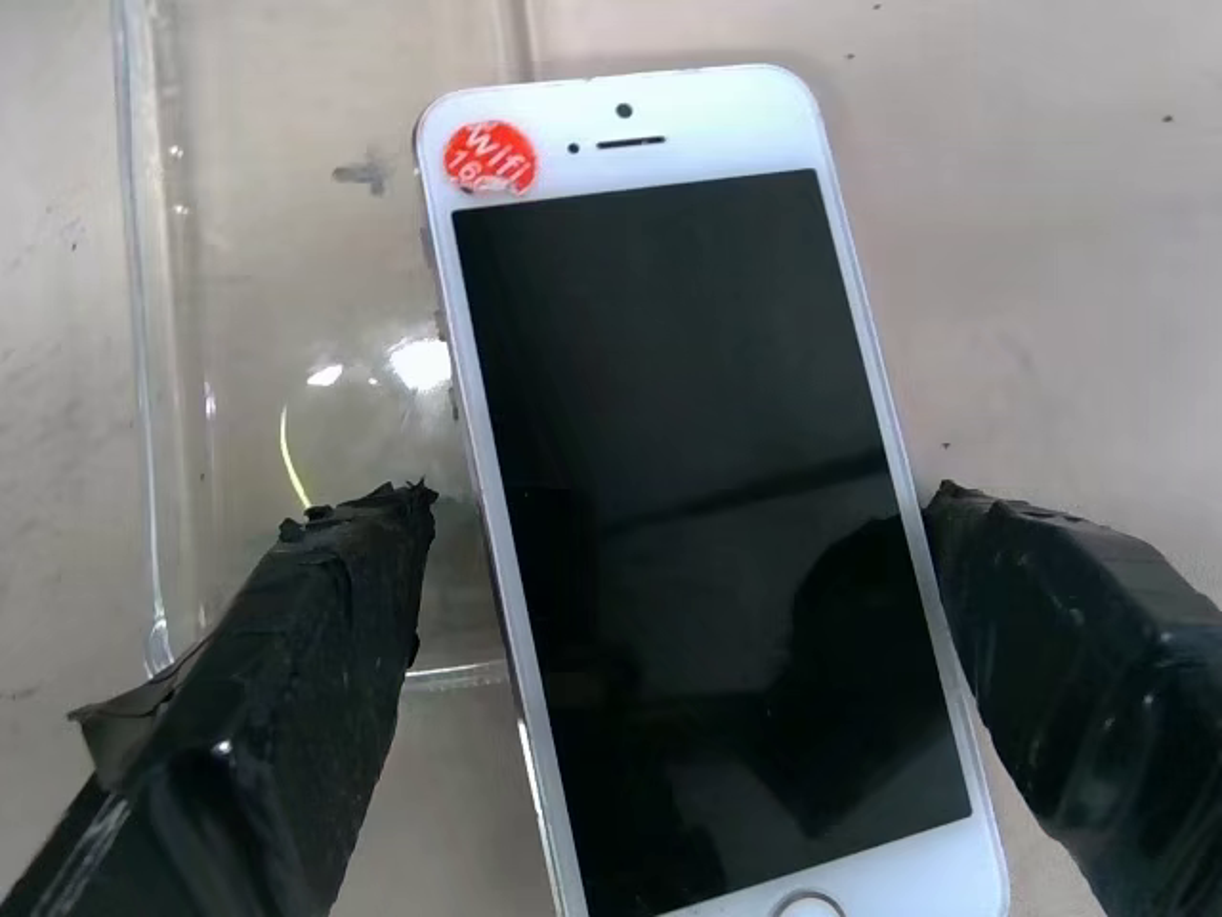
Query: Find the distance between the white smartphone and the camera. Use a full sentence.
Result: By my estimate, the white smartphone is 10.1 cm from the camera.
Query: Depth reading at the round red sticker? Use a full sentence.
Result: The distance from the camera to the round red sticker is 9.7 cm.
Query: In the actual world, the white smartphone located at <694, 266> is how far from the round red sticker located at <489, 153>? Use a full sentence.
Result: The Euclidean distance from the white smartphone located at <694, 266> to the round red sticker located at <489, 153> measures 3.0 cm.
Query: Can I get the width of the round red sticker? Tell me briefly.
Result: Edge to edge, the round red sticker spans 1.2 cm.
